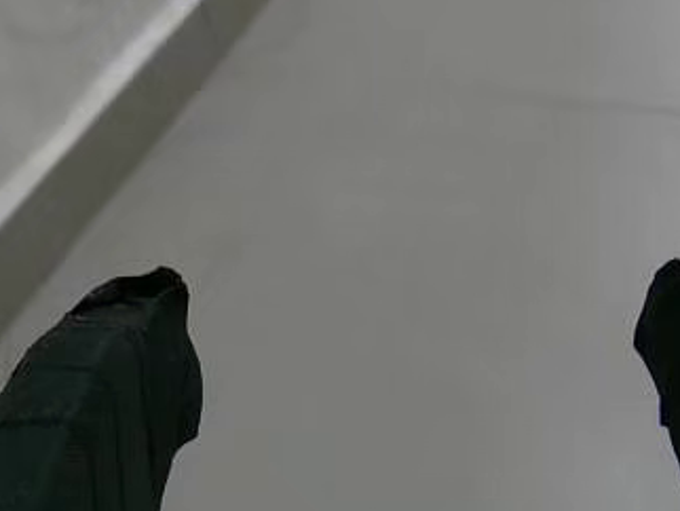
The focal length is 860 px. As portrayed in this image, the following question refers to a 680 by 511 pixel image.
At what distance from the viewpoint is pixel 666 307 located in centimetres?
10.0

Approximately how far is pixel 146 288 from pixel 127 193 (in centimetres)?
74.8

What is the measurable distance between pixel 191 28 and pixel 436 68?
25.4 cm

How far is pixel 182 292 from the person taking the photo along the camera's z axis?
10.3 centimetres

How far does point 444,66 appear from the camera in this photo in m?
0.863

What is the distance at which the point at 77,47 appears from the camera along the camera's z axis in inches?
29.88

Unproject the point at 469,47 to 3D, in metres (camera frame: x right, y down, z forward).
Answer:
(0.132, -0.212, 0.875)

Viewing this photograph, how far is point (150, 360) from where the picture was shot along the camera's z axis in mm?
89

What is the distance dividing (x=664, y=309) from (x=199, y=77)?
845 millimetres

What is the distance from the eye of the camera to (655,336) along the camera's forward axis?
10.3 cm

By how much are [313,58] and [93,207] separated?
279 millimetres

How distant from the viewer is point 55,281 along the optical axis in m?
0.761

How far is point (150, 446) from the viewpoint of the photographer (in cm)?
8.6

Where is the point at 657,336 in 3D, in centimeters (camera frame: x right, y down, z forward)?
(3.7, 0.9, 10.2)

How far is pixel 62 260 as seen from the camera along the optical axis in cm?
77.5

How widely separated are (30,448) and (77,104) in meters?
0.755

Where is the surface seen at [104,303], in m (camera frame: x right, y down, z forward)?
(-0.026, 0.005, 0.097)
